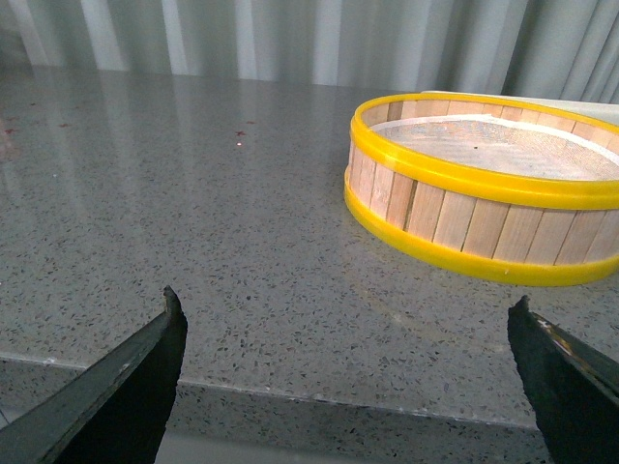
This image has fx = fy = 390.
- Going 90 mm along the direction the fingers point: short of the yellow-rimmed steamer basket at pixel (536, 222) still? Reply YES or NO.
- YES
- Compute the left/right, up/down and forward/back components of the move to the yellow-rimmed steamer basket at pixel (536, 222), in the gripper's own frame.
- 117 mm to the right, 29 mm down, 110 mm forward
